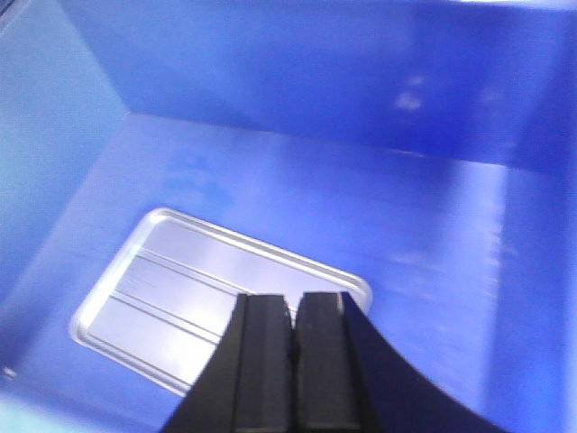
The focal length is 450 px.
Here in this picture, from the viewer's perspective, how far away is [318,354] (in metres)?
0.088

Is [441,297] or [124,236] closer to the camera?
[441,297]

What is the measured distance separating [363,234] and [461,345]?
122 mm

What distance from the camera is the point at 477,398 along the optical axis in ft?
1.045

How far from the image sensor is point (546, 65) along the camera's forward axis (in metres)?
0.319

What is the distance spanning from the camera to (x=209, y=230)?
1.455ft

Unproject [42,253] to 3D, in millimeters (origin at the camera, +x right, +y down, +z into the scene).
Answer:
(-251, 53, 461)

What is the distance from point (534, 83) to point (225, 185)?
293mm

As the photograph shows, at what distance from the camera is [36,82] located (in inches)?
16.61

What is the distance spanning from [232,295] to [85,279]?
0.154 metres

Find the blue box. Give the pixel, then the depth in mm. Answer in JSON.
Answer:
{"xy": [433, 225], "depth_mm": 402}

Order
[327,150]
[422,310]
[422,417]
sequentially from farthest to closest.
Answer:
[327,150], [422,310], [422,417]

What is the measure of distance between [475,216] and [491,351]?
4.70 inches

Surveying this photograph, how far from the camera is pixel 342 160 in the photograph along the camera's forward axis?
0.451m

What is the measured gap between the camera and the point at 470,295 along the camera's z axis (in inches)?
14.21

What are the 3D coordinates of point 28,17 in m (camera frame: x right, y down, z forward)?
(-0.231, -0.164, 0.400)

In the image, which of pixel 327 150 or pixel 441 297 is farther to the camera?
pixel 327 150

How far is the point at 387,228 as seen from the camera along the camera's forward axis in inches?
16.11
